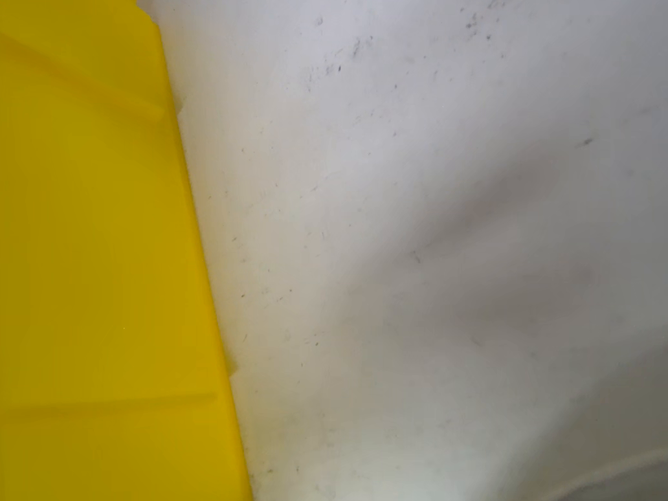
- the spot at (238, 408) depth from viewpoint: 188mm
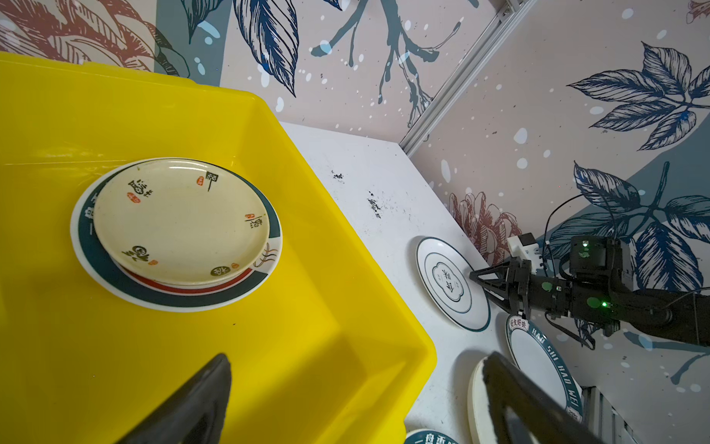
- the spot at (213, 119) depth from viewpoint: 316mm
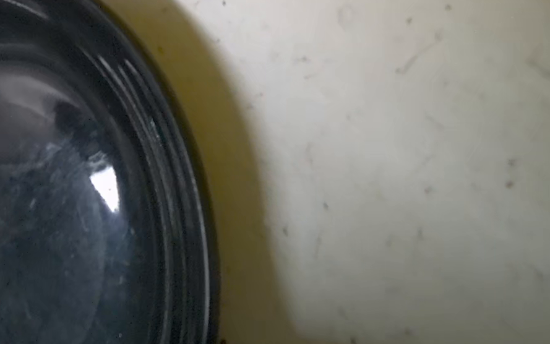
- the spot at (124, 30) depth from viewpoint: 85mm
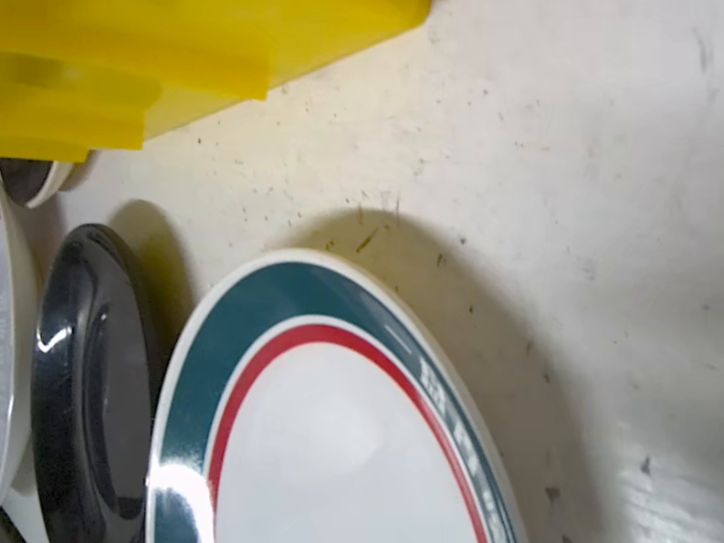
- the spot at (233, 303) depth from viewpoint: 211mm
